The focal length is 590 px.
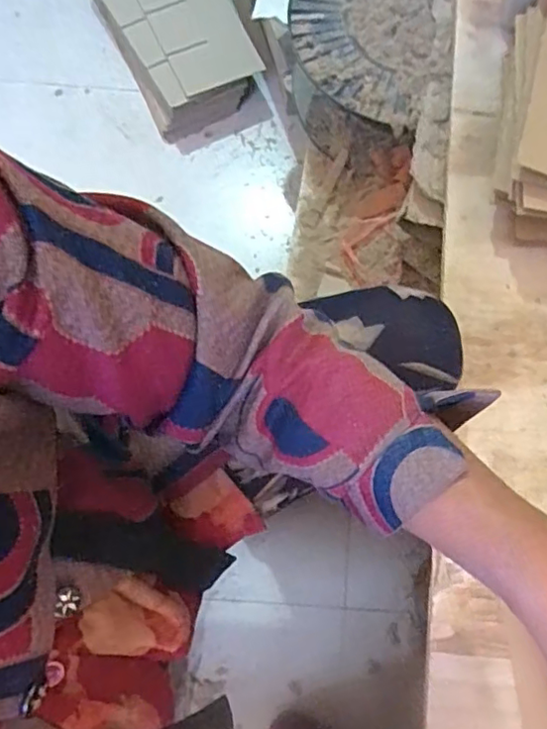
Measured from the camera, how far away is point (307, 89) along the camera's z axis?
0.689 m

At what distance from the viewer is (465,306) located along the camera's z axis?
1.683 ft

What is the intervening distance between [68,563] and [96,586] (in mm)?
22

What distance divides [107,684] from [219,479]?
140 millimetres

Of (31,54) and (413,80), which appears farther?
(31,54)

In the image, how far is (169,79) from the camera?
0.936 m

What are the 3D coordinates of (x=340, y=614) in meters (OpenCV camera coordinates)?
(0.090, 0.332, 0.757)

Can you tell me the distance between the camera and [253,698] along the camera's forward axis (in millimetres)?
732

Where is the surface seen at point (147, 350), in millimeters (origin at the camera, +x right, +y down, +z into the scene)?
(-51, -5, 254)

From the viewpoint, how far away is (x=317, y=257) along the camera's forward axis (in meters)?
0.649

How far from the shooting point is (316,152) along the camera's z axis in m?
0.688

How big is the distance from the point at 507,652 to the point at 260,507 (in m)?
0.227

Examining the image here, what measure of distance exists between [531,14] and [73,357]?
1.656 feet

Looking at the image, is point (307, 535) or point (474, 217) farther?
point (307, 535)

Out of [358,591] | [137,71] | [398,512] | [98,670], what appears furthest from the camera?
[137,71]

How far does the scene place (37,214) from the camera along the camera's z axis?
214mm

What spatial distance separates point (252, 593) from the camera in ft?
2.547

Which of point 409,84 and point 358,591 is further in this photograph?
point 358,591

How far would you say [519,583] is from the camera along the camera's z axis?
234 mm

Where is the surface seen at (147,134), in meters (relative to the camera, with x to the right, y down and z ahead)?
(-0.194, -0.364, 0.989)

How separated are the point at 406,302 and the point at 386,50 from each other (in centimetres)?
31.7

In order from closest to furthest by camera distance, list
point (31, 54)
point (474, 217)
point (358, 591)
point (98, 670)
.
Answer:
point (98, 670) < point (474, 217) < point (358, 591) < point (31, 54)

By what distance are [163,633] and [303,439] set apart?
16.5 cm
